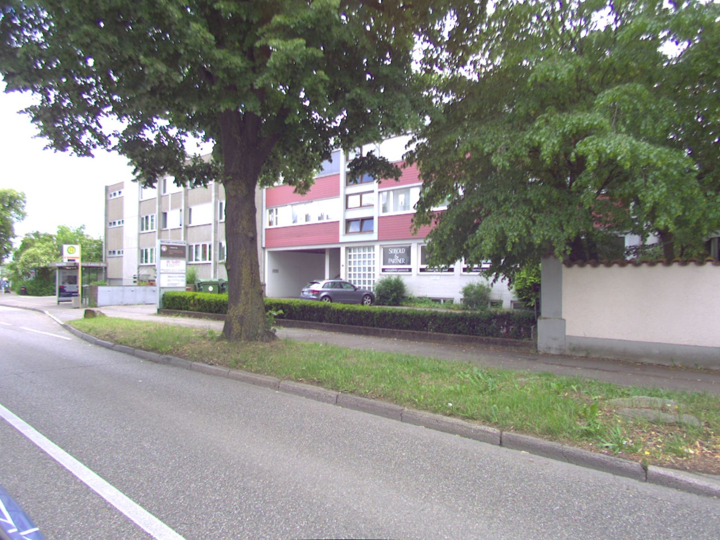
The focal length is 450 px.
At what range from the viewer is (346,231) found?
2878cm

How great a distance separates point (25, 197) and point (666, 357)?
70928 millimetres

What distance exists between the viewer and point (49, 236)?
51.8 meters

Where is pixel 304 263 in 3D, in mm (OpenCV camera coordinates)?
(-4549, -567, 36850)

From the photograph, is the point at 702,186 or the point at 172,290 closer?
the point at 702,186

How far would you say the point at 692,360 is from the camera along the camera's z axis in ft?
24.5

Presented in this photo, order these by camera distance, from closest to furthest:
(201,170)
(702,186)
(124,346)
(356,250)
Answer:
(702,186) → (124,346) → (201,170) → (356,250)

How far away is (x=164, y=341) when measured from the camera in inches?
375

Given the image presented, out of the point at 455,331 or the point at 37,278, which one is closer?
the point at 455,331

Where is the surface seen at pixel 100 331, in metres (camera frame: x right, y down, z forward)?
(-7.06, 1.63, 12.02)

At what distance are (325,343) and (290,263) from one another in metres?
26.1

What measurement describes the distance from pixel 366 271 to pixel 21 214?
5327 cm

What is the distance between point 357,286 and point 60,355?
20005mm

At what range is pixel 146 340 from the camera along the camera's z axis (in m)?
9.89

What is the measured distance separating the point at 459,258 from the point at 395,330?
2.34m

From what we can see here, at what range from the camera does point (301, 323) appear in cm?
1348

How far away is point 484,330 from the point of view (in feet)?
33.5

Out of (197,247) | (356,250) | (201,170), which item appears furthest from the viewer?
(197,247)

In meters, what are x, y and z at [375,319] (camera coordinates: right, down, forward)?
(0.41, 1.29, 11.95)

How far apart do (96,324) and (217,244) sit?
75.8ft

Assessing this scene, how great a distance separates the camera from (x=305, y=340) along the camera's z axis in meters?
10.6

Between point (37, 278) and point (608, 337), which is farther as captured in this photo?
point (37, 278)

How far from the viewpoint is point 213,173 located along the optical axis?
10.7 metres
